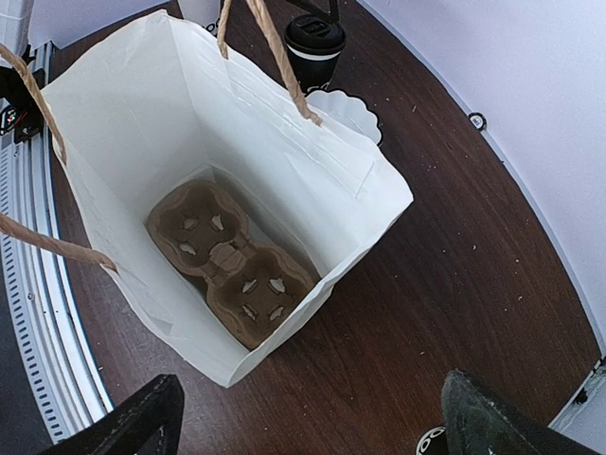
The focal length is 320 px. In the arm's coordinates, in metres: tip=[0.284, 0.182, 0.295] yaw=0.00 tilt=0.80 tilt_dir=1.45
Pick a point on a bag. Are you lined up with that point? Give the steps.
Bag: pixel (154, 113)
Spot straight below the gripper: (284, 361)
Error right in the image ≈ -0.119 m
Error up in the image ≈ 0.197 m
Image right, in the arm's axes = (cos(yaw), sin(yaw)) = (cos(0.00), sin(0.00)) = (1.000, 0.000)
Image up, in the arm's axes = (-sin(yaw), cos(yaw)) = (0.000, 1.000)
Move = error right × image right + error up × image up = -0.119 × (1.000, 0.000) + 0.197 × (0.000, 1.000) = (-0.119, 0.197) m
Goal = tip + move = (0.284, 0.182) + (-0.119, 0.197) = (0.165, 0.379) m
Distance to move = √((-0.119)² + 0.197²) = 0.230 m
Lined up (within 0.02 m)? 0.230 ≥ 0.02, so no
